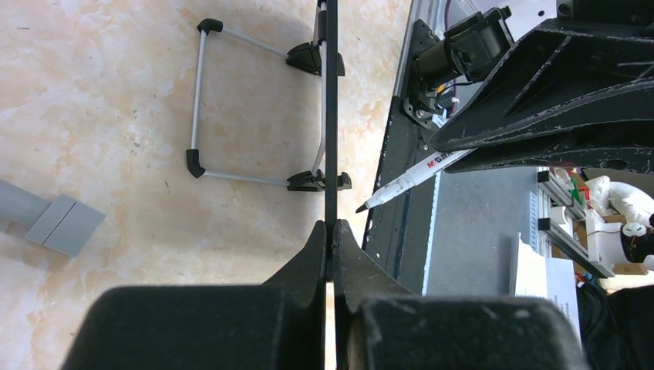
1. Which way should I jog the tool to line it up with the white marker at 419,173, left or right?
Right
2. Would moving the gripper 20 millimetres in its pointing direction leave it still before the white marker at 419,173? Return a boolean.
True
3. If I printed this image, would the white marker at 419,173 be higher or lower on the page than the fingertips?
Higher
